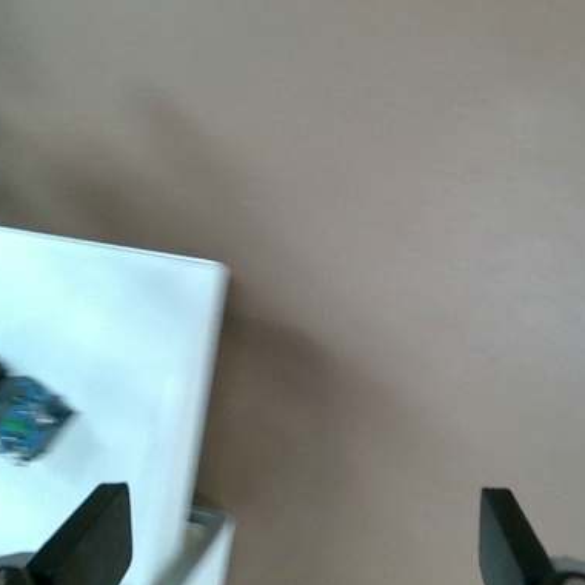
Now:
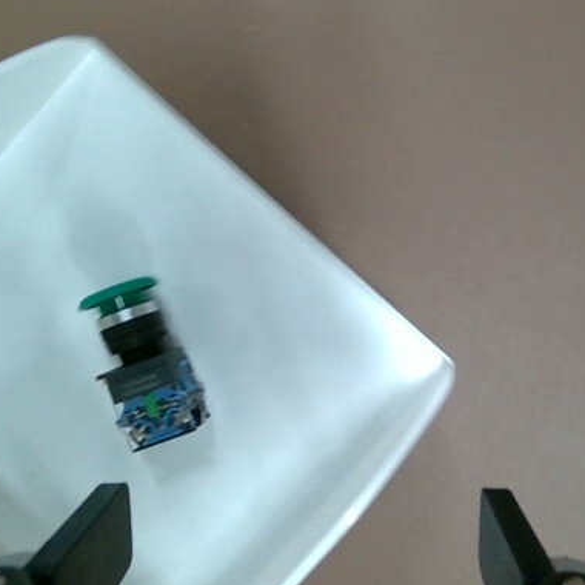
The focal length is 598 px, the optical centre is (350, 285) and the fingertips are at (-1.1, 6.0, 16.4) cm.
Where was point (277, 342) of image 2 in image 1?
[101, 332]
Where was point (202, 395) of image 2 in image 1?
[58, 399]
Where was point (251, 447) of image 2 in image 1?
[125, 414]
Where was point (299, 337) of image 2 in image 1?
[118, 319]
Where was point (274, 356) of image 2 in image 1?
[98, 340]
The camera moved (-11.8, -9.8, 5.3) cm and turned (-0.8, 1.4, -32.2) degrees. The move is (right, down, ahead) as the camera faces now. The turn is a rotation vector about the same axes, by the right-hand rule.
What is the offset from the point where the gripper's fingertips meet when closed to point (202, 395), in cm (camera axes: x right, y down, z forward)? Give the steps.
Same point in image 1: (58, 399)
Lens distortion: small
Without the rotation = (58, 399) rotated by (0.8, -1.4, 32.2) degrees = (27, 213)
Disparity in y = 213 - 395 = -182 px
Pixels from centre = 213 - 285 = -72 px
Depth = (focal length · move down - pixels from centre · move ahead) / disparity = (598 · (-9.8) - (-72) · 5.3) / (-182) = (-5860.4 - (-381.6)) / (-182) = -5478.8 / (-182) = 30.1 cm
Right of the camera = (x - centre x) · depth / focal length = (202 - 350) · 30.1 / 598 = -7.4 cm
Down from the camera = (y - centre y) · depth / focal length = (395 - 285) · 30.1 / 598 = 5.5 cm
From the fingertips = (right, down, depth) - fingertips = (-7.4, 5.5, 30.1) - (-1.1, 6.0, 16.4) = (-6.3, -0.5, 13.7) cm
Is that point where the fingertips would close? no
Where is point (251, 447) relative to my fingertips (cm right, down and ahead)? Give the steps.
Same point in image 1: (125, 414)
Lens distortion: small
Without the rotation = (125, 414) rotated by (0.8, -1.4, 32.2) degrees = (77, 262)
Disparity in y = 262 - 447 = -185 px
Pixels from centre = 262 - 285 = -23 px
Depth = (focal length · move down - pixels from centre · move ahead) / disparity = (598 · (-9.8) - (-23) · 5.3) / (-185) = (-5860.4 - (-121.9)) / (-185) = -5738.5 / (-185) = 31.0 cm
Right of the camera = (x - centre x) · depth / focal length = (251 - 350) · 31.0 / 598 = -5.1 cm
Down from the camera = (y - centre y) · depth / focal length = (447 - 285) · 31.0 / 598 = 8.4 cm
From the fingertips = (right, down, depth) - fingertips = (-5.1, 8.4, 31.0) - (-1.1, 6.0, 16.4) = (-4.0, 2.4, 14.6) cm
Is that point where the fingertips would close? no
